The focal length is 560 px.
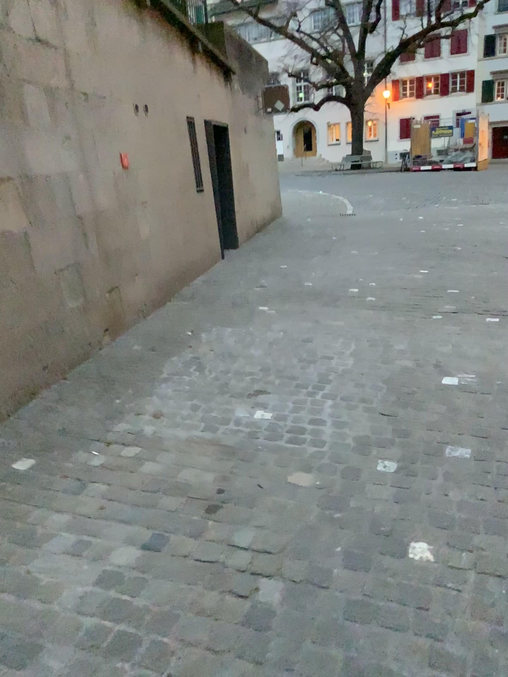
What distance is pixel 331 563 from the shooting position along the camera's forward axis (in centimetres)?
190

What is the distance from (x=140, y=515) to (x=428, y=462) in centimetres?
127

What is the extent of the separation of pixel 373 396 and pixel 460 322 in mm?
1605

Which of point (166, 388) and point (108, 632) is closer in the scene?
point (108, 632)

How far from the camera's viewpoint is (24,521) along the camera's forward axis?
7.12 feet

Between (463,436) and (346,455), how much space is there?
607 mm

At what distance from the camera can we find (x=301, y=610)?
1.71m

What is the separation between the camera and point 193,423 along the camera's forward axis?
2.95 meters

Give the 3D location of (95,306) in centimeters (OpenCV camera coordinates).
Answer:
(-117, -18, 417)

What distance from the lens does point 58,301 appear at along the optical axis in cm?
367

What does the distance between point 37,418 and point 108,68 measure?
3.09m

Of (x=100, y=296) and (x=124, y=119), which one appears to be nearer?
(x=100, y=296)

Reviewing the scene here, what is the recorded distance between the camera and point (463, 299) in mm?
4992

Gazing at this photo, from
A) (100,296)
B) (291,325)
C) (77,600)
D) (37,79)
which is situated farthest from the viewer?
(291,325)

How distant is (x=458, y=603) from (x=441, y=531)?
0.35 meters

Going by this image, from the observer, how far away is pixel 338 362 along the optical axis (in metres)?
3.74

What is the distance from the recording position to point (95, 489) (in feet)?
7.77

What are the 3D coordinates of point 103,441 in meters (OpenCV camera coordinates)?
(-0.74, 0.55, 2.78)

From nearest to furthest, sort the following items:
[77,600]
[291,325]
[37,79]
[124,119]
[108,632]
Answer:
1. [108,632]
2. [77,600]
3. [37,79]
4. [291,325]
5. [124,119]

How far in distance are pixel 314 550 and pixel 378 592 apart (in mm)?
273

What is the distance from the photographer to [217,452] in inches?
104

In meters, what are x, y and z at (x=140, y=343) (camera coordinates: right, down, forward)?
(-0.86, 0.10, 4.26)

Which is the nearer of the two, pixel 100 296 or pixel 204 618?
pixel 204 618
